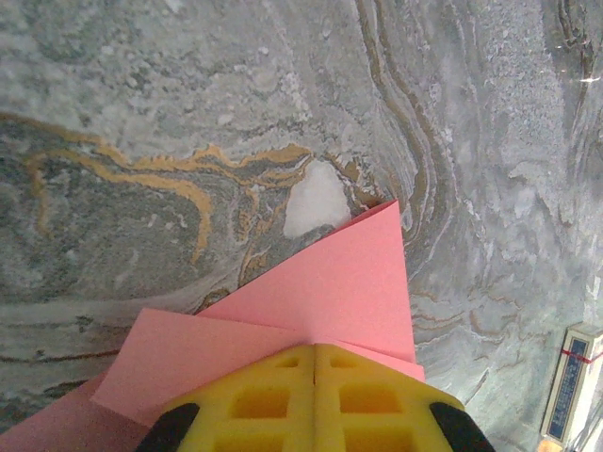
From the lens, the surface at x=518, y=382 is about two hundred twenty-six millimetres away.
From the viewpoint of this photo, the surface at x=571, y=311 is two hundred eighty-three millimetres away.
As far as I can tell, the surface at x=252, y=86 is sixty-nine millimetres from the camera.
The surface at x=410, y=138 has a depth from the camera of one hundred five millimetres.
Seen from the camera, the surface at x=154, y=298 lies at a depth of sixty-five millimetres.
The actual distance between the surface at x=252, y=86 and the surface at x=178, y=120 is close to sixteen millimetres.
The distance between the lens and the surface at x=20, y=216 is fifty millimetres.
